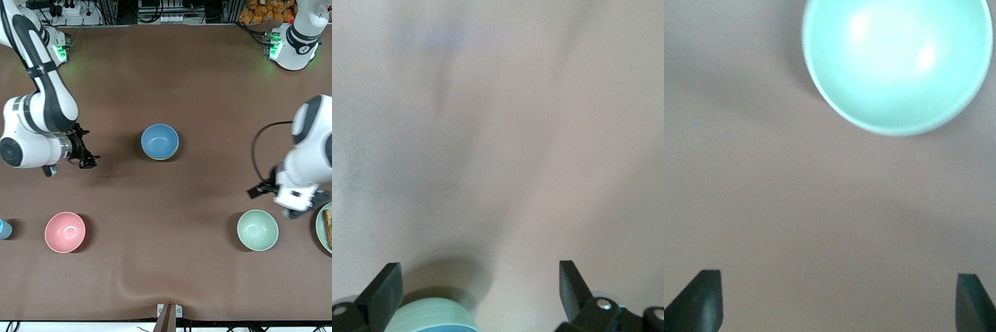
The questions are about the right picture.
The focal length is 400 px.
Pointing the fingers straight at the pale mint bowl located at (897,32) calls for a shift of 3.8 centimetres right and 14.0 centimetres up.
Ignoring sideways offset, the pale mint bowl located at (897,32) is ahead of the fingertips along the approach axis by 18.0 centimetres.
